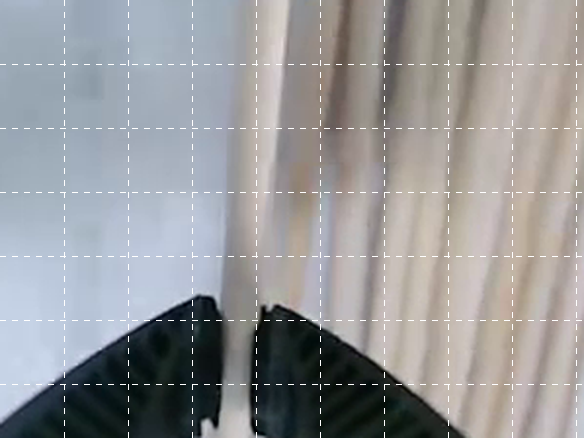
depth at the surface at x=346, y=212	15.0 cm
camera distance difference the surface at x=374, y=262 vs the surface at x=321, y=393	4.2 cm
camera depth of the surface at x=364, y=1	14.1 cm
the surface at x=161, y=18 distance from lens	13.3 cm
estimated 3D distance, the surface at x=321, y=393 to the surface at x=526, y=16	7.3 cm
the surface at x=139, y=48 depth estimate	13.4 cm
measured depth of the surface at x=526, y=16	14.6 cm
